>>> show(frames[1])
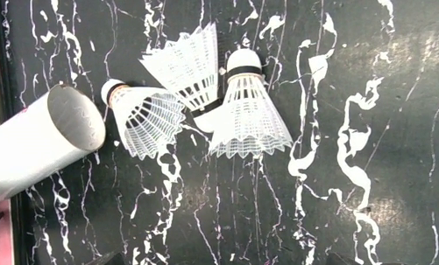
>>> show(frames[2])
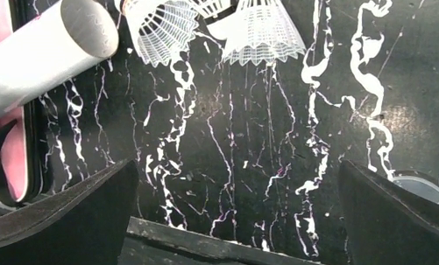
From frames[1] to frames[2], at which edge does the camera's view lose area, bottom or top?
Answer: Top
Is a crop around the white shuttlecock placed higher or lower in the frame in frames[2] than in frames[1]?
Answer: Higher
